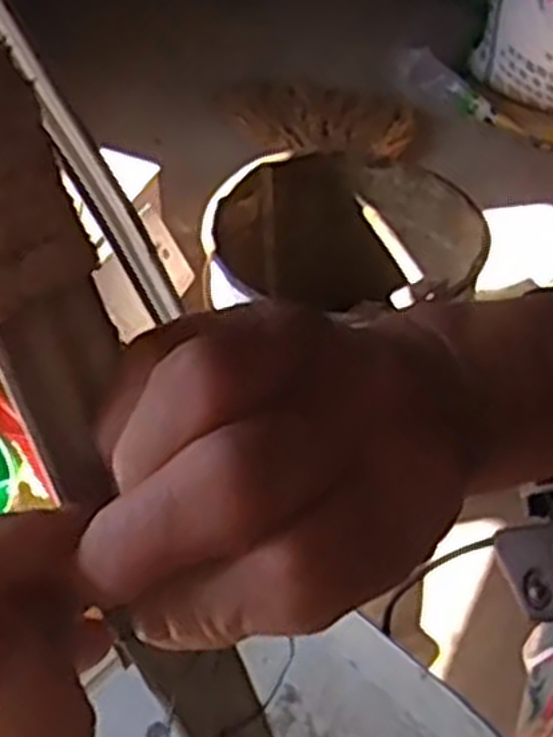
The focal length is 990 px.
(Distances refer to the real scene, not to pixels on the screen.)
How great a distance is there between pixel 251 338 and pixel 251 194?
1.01 m

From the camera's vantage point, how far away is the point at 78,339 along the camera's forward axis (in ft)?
0.70

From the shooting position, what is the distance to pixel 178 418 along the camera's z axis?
0.614 feet

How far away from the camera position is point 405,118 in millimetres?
1877

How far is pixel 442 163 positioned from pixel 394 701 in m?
1.44

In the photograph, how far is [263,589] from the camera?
18.5 centimetres

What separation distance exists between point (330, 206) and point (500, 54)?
882mm

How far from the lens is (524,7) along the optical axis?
5.890 feet

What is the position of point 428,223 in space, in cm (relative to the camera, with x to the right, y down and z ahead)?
(19.0, -18.4, 122.1)

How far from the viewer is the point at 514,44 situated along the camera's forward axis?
6.117 feet

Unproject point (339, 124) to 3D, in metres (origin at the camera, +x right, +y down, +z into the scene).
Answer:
(0.116, -0.449, 1.781)

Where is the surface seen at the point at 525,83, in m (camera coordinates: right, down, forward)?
(0.493, -0.567, 1.904)

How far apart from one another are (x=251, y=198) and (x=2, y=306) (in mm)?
1016

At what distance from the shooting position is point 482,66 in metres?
2.02

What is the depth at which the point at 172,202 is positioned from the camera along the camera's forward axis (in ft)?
5.66

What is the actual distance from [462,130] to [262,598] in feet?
5.97

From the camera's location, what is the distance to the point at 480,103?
190.2 centimetres
